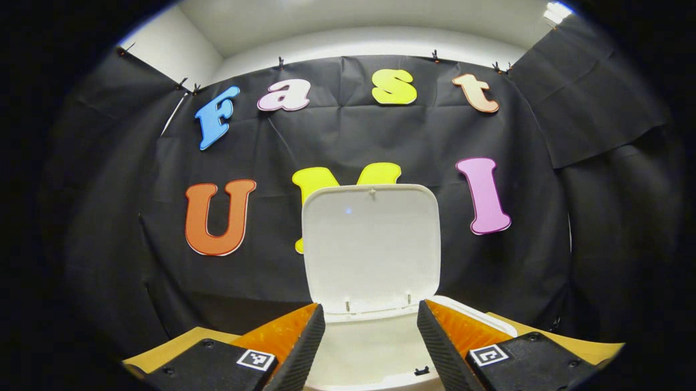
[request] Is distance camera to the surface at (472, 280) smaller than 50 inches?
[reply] Yes
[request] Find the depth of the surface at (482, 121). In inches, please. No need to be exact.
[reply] Roughly 28 inches
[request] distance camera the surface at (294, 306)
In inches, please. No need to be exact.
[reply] Roughly 21 inches
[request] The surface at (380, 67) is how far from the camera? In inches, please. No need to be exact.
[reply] Roughly 31 inches
